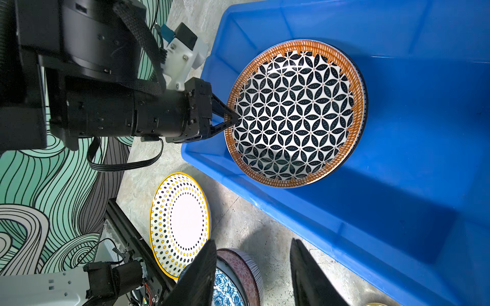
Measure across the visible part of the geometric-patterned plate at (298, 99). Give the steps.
Real size ≈ 19.6 cm
Opposite edges: (290, 187), (303, 39)
Size in the image = sqrt((303 - 290)^2 + (187 - 39)^2) = 149 px
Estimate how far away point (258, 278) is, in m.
0.252
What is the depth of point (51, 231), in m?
0.534
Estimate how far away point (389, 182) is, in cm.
21.5
